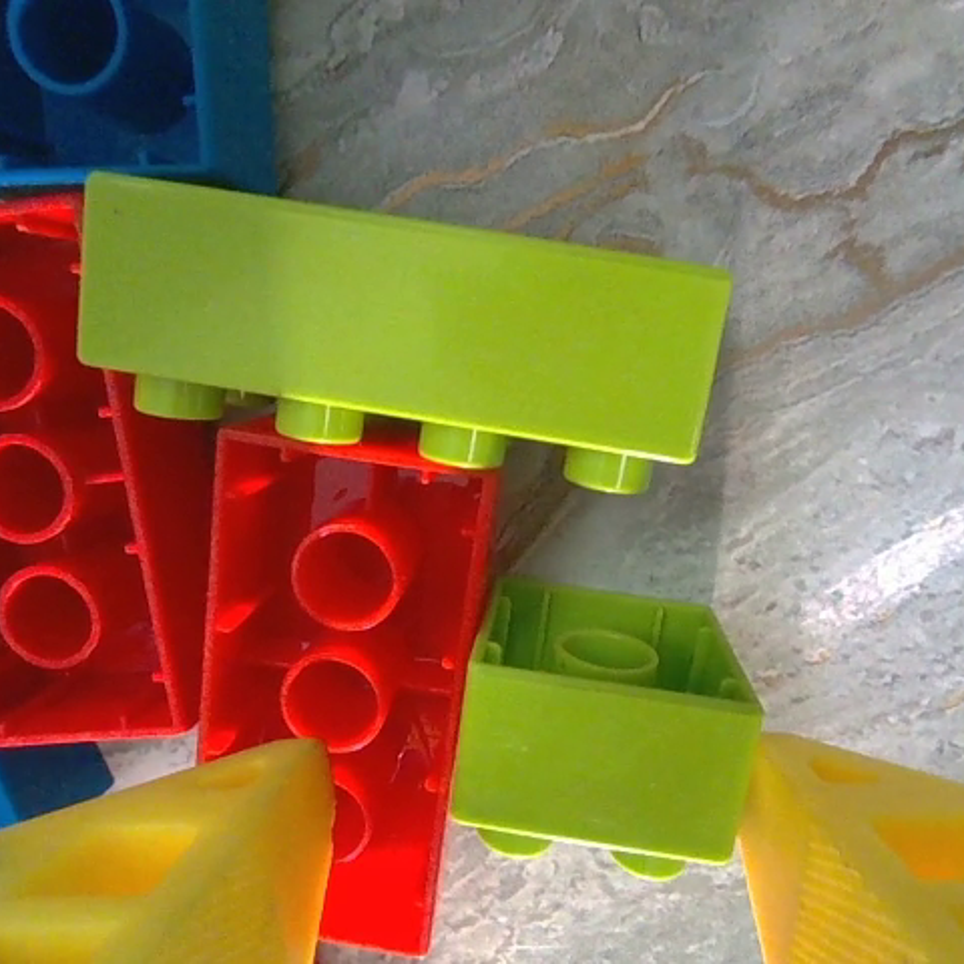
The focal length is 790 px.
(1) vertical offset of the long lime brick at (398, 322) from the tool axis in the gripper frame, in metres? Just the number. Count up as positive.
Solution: 0.053
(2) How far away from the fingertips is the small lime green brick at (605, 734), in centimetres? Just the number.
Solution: 1.5
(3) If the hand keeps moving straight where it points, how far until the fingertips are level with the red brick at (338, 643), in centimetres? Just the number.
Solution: 0.9
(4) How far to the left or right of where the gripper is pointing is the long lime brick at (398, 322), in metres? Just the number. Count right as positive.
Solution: -0.013
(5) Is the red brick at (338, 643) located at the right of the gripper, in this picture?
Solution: no
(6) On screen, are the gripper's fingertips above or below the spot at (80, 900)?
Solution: above
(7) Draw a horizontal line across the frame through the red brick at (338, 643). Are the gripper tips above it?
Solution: no
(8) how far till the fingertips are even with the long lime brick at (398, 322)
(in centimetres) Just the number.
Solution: 0.7
